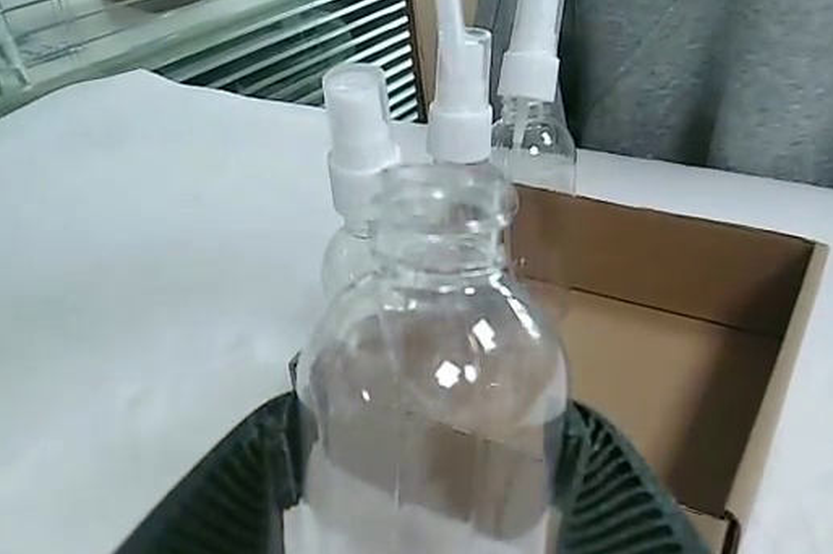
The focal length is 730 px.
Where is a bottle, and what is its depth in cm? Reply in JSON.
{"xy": [431, 376], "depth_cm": 12.0}
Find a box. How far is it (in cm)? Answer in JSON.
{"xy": [683, 323], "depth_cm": 35.8}
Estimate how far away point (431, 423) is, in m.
0.120
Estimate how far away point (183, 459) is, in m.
0.300
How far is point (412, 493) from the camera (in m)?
0.127
